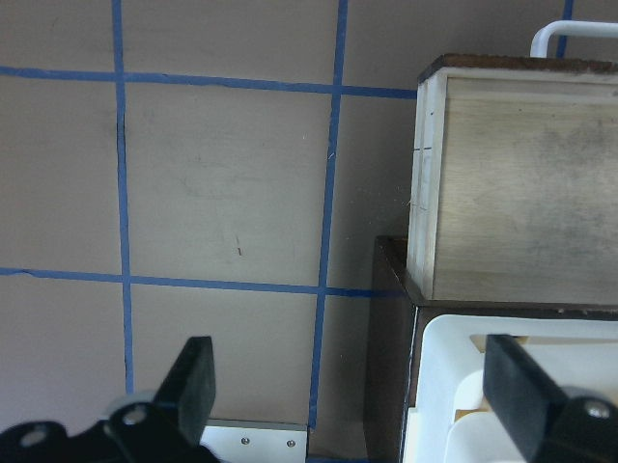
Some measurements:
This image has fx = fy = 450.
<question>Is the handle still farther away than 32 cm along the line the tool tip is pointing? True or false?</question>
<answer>false</answer>
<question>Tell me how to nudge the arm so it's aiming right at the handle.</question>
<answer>right by 17.4 cm, up by 15.2 cm</answer>
